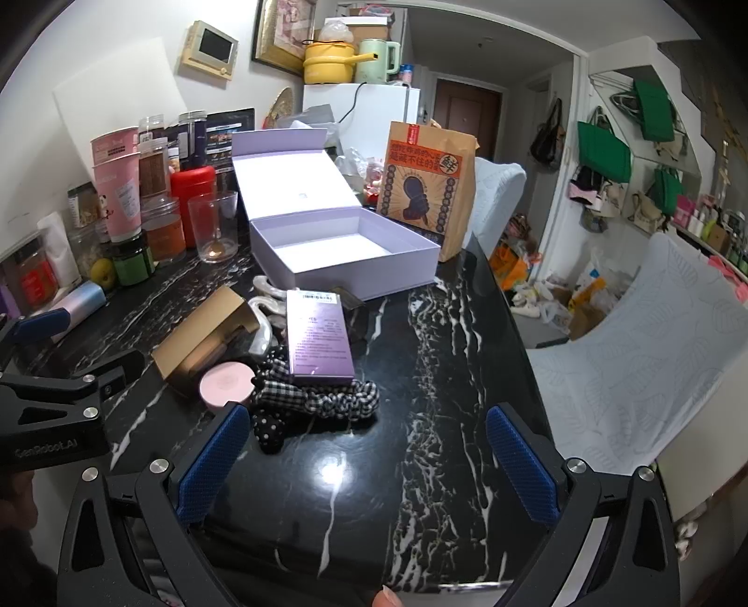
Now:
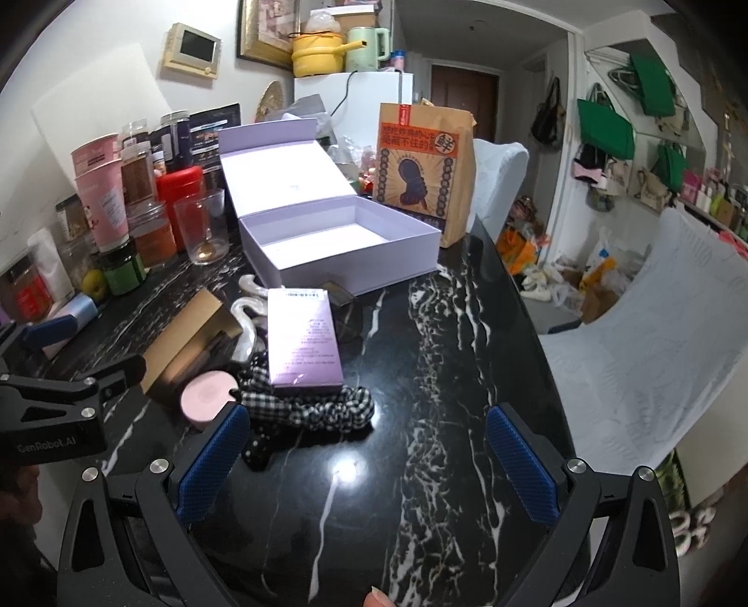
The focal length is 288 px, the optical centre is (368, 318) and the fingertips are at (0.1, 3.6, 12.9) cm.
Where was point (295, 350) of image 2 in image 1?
[312, 345]
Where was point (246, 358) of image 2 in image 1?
[262, 352]
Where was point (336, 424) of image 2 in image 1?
[346, 413]
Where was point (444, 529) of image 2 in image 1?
[440, 507]
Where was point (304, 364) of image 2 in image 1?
[320, 358]
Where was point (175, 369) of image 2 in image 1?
[194, 358]
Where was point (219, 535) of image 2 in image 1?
[232, 514]
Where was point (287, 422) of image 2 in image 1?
[302, 409]
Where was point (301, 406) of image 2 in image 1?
[316, 395]
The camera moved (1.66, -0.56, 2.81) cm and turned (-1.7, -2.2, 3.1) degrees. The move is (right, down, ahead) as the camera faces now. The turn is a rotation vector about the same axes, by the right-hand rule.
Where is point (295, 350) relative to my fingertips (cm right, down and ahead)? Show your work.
Match in image 1: (312, 345)
Lens distortion: small
Without the rotation = (312, 345) rotated by (1.7, 2.2, -3.1) degrees = (325, 339)
Parallax in x = 325 - 295 = 30 px
Pixels from centre = 325 - 368 = -43 px
Depth = (focal length × move right - pixels from centre × move ahead) / parallax = (288 × 1.66 - (-43) × 2.81) / 30 = (478.08 - (-120.83)) / 30 = 598.91 / 30 = 20.0 cm
Right of the camera = (x - centre x) × depth / focal length = (295 - 368) × 20.0 / 288 = -5.1 cm
Down from the camera = (y - centre y) × depth / focal length = (350 - 318) × 20.0 / 288 = 2.2 cm
Offset = (right, down, depth) - fingertips = (-5.1, 2.2, 20.0) - (0.1, 3.6, 12.9) = (-5.2, -1.4, 7.1) cm
Between the fingers? no
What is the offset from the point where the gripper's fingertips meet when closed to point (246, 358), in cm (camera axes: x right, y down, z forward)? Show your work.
Match in image 1: (262, 352)
Lens distortion: too large to triangulate
Estimated depth ≈ 21.5 cm
Right of the camera ≈ -9.8 cm
Down from the camera ≈ 3.2 cm
Offset = (right, down, depth) - fingertips = (-9.8, 3.2, 21.5) - (0.1, 3.6, 12.9) = (-9.9, -0.4, 8.6) cm
Between the fingers? no
